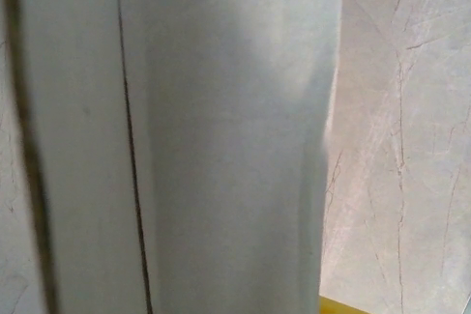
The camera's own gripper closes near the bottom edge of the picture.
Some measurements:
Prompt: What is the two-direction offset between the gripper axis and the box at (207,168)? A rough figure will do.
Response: Left: 4 mm and up: 46 mm

